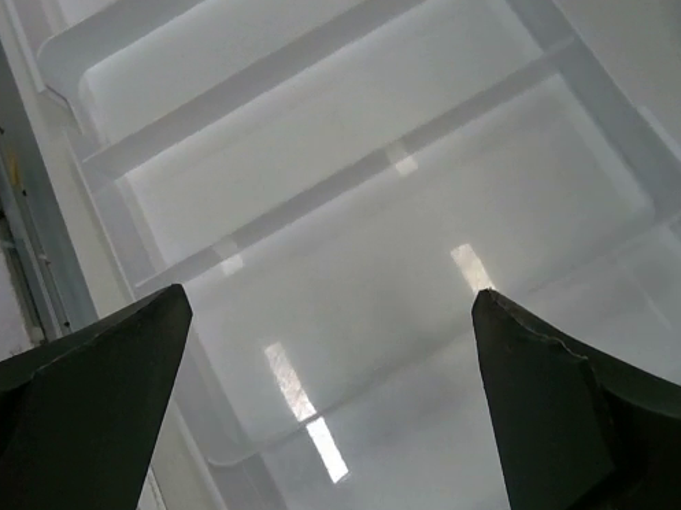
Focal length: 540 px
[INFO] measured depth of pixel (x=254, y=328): 0.298 m
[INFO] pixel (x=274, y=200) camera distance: 0.309 m
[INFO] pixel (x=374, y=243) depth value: 0.295 m
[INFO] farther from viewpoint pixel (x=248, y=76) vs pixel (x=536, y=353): pixel (x=248, y=76)
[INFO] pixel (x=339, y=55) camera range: 0.318 m
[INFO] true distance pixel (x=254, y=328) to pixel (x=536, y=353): 0.215 m
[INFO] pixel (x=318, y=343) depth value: 0.291 m
